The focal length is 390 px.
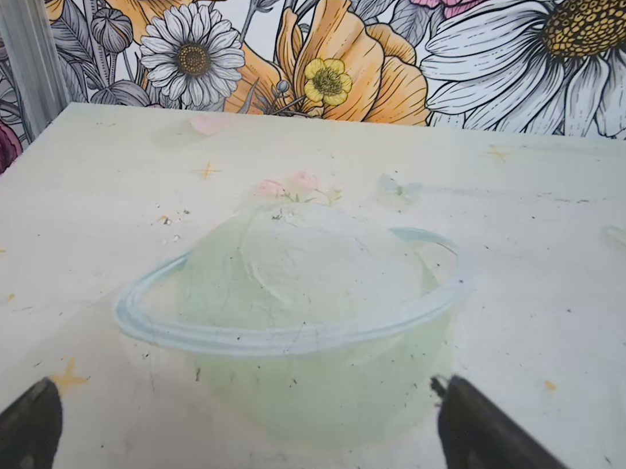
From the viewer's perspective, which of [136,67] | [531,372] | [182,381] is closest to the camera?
[182,381]

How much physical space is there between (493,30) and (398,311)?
33.4 cm

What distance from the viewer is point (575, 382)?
0.281m

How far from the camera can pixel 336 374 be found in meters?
0.257

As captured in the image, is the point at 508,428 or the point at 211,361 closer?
the point at 508,428

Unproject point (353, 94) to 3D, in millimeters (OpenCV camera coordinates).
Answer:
(48, -167, 485)

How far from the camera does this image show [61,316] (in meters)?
0.250

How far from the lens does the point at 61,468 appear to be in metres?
0.196

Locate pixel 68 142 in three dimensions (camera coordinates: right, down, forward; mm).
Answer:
(-272, -95, 386)

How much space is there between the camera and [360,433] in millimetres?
236

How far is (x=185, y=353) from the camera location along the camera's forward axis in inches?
9.81

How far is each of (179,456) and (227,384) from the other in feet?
0.141

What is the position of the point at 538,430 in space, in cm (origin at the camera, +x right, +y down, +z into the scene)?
(12.3, 10.0, 25.7)

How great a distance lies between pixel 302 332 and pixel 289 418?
53mm

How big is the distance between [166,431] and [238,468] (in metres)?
0.043

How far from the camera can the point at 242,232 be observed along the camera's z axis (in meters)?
0.330

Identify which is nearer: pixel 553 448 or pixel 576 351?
pixel 553 448

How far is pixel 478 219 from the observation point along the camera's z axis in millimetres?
383

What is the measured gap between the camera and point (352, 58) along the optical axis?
1.494 feet

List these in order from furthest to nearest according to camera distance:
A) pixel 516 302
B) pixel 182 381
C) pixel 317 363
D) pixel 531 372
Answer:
pixel 516 302
pixel 531 372
pixel 317 363
pixel 182 381

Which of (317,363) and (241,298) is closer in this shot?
(317,363)

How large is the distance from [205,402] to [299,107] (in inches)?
14.26

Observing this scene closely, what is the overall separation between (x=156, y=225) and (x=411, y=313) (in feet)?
0.697
